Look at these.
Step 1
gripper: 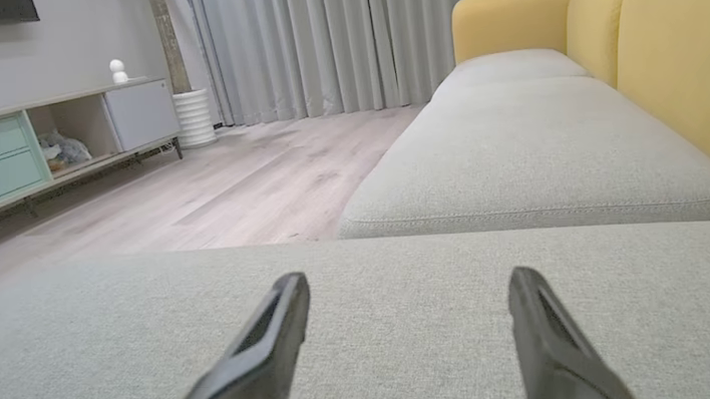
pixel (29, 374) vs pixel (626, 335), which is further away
pixel (29, 374)
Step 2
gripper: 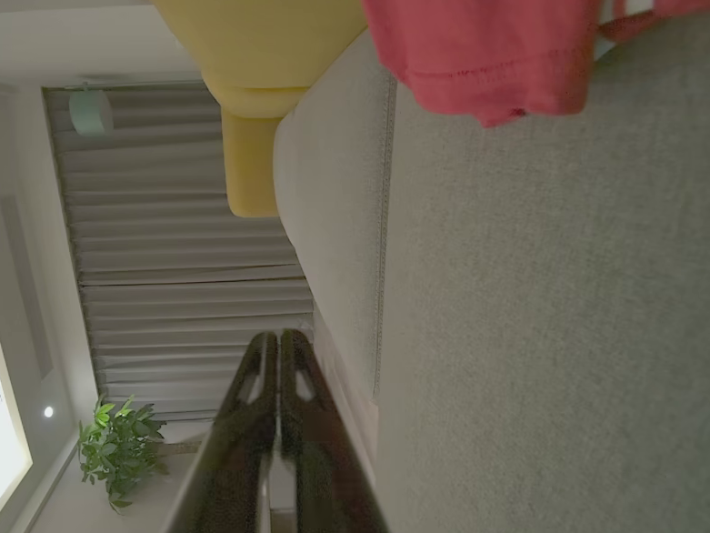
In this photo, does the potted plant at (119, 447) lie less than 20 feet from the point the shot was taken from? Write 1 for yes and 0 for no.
1
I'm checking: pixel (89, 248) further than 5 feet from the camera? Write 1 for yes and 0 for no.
1
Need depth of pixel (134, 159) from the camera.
around 11 feet
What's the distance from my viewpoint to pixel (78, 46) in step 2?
around 6 feet
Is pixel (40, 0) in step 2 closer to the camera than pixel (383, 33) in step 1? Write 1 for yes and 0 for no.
1
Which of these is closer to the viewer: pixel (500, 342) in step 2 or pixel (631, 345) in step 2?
pixel (631, 345) in step 2
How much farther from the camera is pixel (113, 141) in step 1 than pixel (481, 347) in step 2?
8 feet
